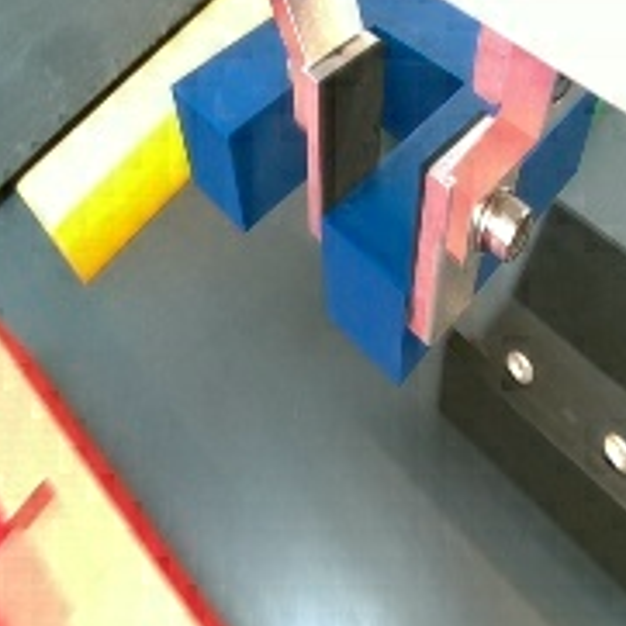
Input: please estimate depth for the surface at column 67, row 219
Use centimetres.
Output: Depth: 29.4 cm.
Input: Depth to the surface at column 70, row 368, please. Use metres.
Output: Looks like 0.297 m.
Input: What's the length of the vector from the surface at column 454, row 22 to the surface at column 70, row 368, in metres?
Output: My estimate is 0.229 m.
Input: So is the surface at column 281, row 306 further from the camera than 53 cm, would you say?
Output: nope
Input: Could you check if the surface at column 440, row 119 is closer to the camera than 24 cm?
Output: yep
